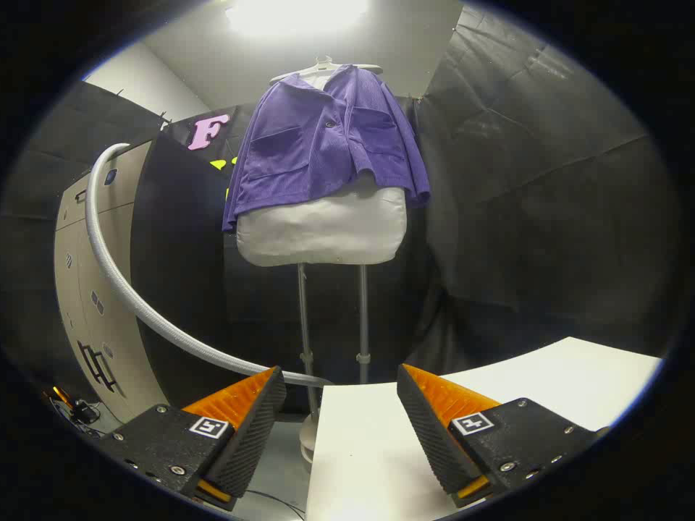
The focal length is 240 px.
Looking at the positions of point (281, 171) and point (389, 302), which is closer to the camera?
point (281, 171)

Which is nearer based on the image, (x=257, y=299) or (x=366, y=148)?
(x=366, y=148)

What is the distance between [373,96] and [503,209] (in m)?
0.544

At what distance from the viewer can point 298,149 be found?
0.466m

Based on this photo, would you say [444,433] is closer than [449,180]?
Yes

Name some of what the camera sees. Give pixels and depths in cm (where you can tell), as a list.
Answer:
- steamer hose (117,278)
- purple jacket (325,141): 43.9 cm

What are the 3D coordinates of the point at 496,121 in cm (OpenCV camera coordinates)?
(52.7, -56.7, 56.2)

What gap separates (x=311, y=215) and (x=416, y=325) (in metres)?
0.737

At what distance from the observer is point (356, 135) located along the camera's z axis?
1.415 feet

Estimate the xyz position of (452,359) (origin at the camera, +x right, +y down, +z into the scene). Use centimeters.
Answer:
(40.9, 42.8, 77.4)

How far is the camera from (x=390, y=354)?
89.1cm

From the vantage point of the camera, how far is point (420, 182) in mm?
438

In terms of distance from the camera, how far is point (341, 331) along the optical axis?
0.883 metres

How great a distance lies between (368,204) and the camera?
398 mm

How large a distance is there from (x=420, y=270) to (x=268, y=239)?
2.273 feet

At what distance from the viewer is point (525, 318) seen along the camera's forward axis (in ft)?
1.685

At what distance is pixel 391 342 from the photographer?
0.899 m

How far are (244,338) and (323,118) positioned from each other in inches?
36.81
